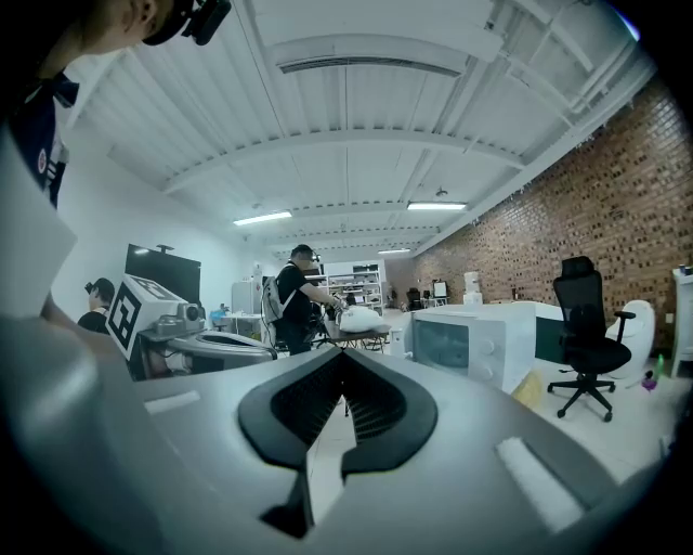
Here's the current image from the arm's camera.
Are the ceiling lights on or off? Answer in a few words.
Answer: They are on.
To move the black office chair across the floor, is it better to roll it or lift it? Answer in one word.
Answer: Roll
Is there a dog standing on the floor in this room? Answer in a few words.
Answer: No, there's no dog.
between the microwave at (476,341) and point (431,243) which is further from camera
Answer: Of the two, the microwave at (476,341) and point (431,243), the farther is point (431,243).
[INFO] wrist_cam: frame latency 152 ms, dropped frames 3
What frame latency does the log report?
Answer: The log reports a frame latency of 152 ms.
